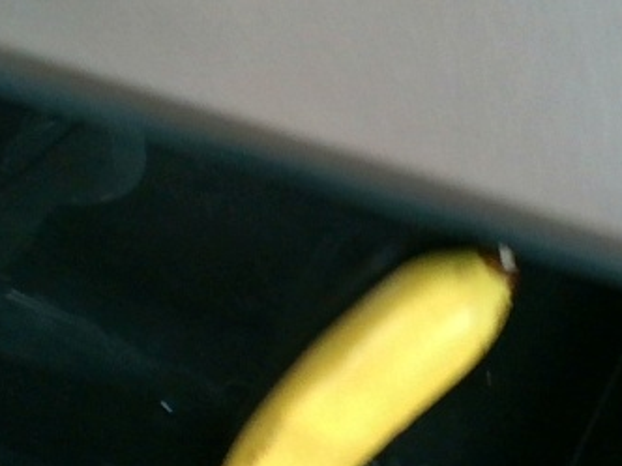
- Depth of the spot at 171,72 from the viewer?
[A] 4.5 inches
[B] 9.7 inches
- [B] 9.7 inches
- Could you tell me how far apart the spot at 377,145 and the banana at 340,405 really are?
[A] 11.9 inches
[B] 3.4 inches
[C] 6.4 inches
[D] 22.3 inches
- [B] 3.4 inches
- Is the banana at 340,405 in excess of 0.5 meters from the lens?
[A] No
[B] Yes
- [A] No
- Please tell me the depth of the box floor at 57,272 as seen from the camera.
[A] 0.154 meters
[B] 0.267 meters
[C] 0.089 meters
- [B] 0.267 meters
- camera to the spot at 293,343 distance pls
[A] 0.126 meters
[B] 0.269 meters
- [B] 0.269 meters
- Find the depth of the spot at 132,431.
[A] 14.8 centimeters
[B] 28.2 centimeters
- [B] 28.2 centimeters
